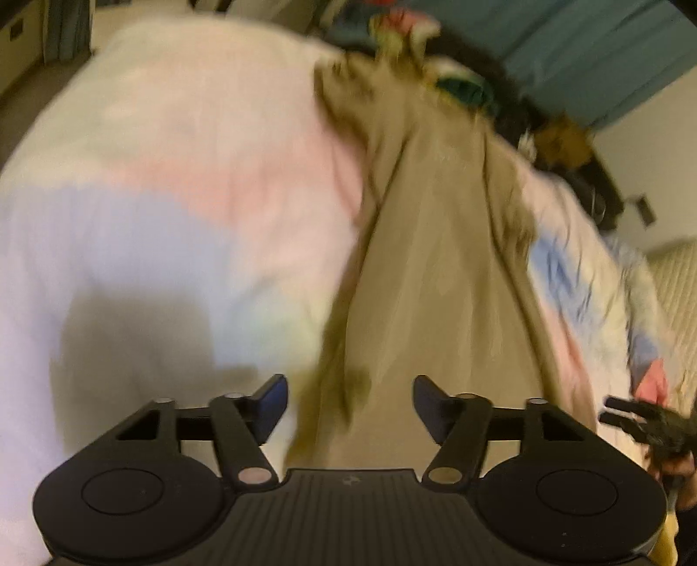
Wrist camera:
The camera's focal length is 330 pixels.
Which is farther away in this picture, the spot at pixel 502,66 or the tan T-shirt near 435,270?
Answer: The spot at pixel 502,66 sits farther back.
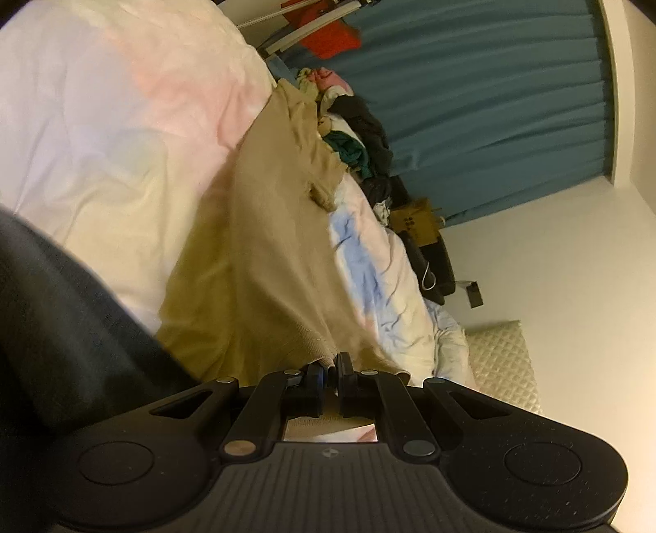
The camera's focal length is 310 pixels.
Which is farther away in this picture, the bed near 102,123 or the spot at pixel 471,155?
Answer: The spot at pixel 471,155 sits farther back.
